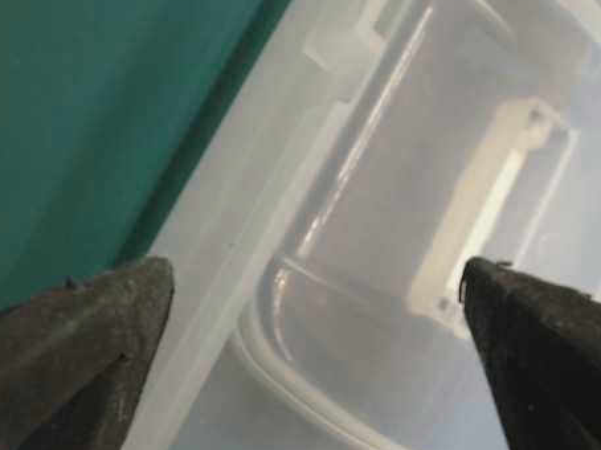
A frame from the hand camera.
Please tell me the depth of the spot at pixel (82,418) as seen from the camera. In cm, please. 13.6
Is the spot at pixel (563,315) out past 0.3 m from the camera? nope
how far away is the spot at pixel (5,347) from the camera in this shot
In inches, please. 4.3
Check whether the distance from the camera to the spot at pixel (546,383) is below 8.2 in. yep
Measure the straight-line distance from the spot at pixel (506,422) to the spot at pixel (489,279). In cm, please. 2.5
